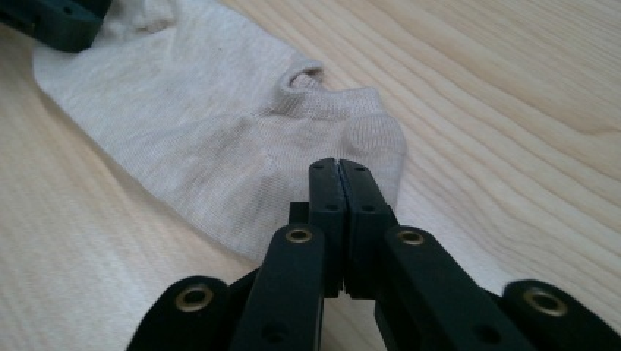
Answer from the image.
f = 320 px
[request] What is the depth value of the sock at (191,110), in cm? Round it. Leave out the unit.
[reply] 12
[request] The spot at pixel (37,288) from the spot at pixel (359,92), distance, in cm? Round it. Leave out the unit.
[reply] 13
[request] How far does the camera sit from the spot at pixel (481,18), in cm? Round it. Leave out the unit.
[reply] 16
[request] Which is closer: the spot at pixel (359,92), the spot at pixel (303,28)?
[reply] spot at pixel (359,92)
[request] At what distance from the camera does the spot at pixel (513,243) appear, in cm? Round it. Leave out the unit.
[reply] 11
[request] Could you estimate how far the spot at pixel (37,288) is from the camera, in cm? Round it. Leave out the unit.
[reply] 10
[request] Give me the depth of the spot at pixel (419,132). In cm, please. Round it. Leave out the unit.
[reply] 13
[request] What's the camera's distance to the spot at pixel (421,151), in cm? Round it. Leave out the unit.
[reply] 12
